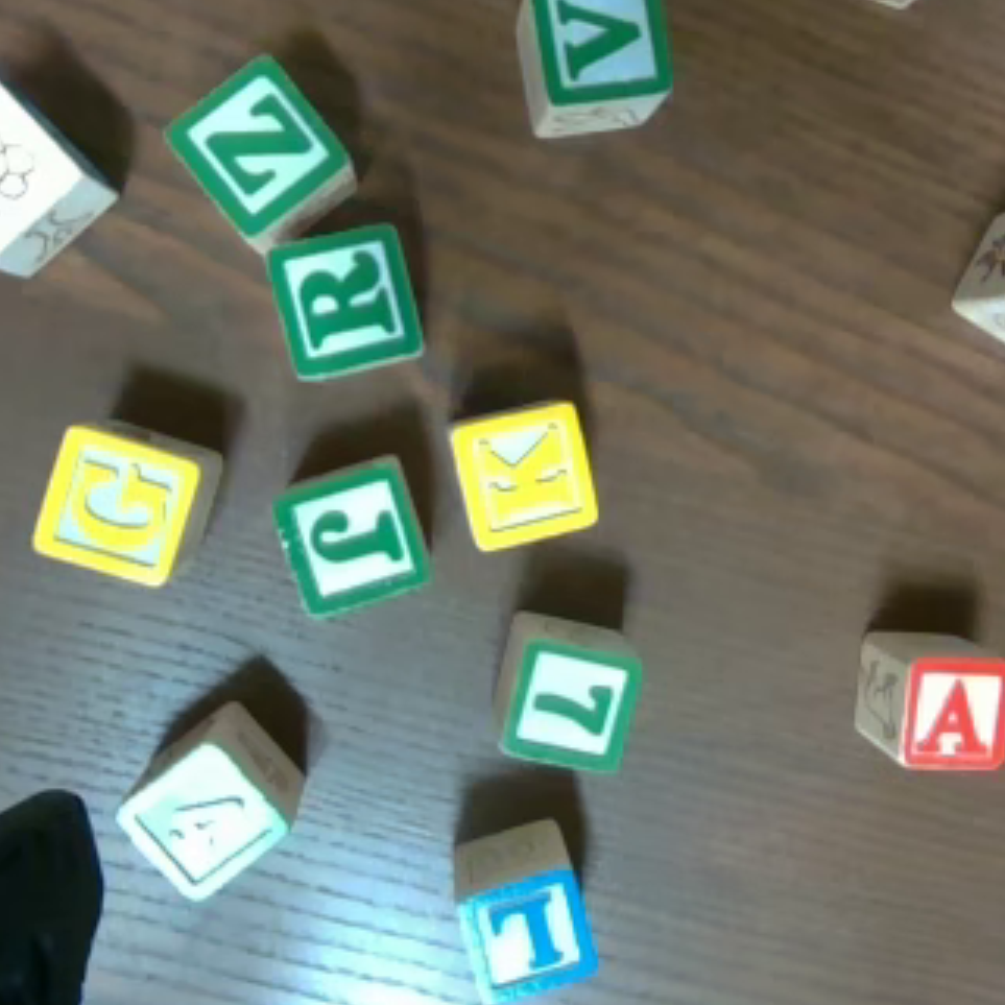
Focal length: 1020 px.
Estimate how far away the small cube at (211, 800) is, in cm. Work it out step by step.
True size ~ 3.4 cm
Edges: (164, 750), (262, 855)
Size in pixels = sqrt((262 - 164)**2 + (855 - 750)**2) = 144 px
Depth = focal length * true size / size in pixels = 1020 * 3.4 / 144 = 24.1 cm
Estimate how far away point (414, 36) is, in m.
0.254
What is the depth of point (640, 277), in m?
0.269
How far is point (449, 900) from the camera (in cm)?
27.9
